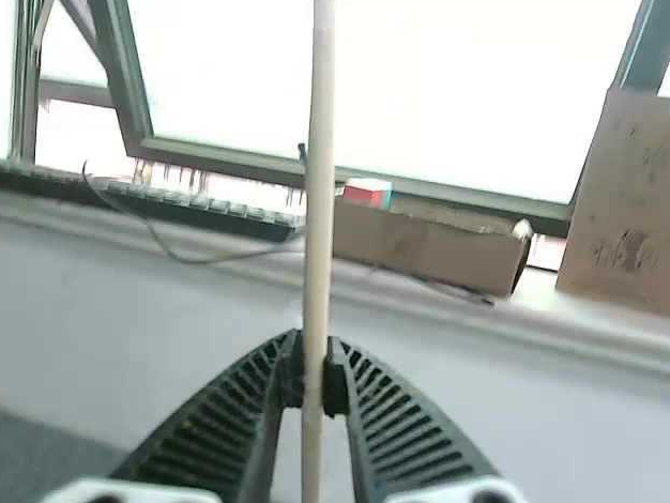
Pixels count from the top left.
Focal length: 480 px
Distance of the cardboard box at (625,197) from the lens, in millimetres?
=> ~429mm
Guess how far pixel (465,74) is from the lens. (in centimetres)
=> ~69.6cm
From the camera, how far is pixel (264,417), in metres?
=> ~0.096m
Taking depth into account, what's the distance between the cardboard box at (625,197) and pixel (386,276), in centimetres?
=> ~22.7cm
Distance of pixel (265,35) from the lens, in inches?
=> ~31.0in
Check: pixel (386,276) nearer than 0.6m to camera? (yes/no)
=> yes
